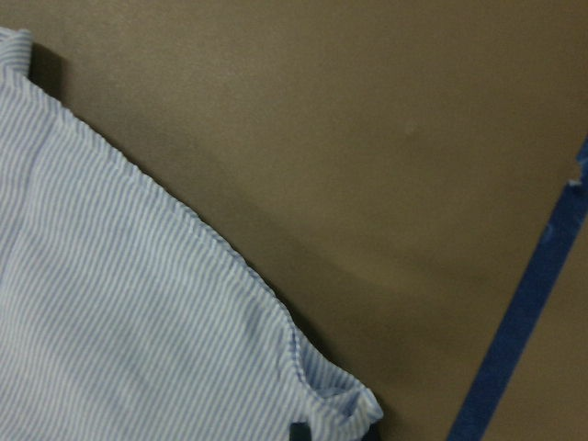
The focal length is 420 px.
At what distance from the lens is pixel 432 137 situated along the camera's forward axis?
0.152 m

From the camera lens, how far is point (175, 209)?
162 millimetres

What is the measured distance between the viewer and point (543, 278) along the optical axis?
0.466 ft

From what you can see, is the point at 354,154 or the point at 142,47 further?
the point at 142,47

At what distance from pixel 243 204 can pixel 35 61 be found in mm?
118

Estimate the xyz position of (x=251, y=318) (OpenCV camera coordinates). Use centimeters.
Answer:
(-1.6, 3.6, 15.3)

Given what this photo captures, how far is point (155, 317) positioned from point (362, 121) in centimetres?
10.7

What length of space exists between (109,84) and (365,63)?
0.107 meters

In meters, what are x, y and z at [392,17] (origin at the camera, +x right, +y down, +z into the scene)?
(0.036, -0.075, 0.158)

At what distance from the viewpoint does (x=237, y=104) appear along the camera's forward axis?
16.8 centimetres

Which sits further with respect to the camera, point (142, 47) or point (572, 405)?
point (142, 47)

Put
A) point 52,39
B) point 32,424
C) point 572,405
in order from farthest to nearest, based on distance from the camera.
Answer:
point 52,39, point 32,424, point 572,405

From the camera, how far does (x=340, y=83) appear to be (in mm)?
160

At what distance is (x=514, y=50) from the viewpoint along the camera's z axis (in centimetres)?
14.9

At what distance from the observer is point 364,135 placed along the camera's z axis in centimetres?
15.7

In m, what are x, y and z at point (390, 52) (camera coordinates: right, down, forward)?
(0.035, -0.062, 0.157)

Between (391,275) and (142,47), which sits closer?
(391,275)

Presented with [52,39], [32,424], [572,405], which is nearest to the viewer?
[572,405]

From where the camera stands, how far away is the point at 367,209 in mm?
155

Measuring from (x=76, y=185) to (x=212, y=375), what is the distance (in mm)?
90

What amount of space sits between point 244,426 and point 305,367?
30 mm

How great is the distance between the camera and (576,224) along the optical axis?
14.1cm

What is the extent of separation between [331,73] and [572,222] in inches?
3.90
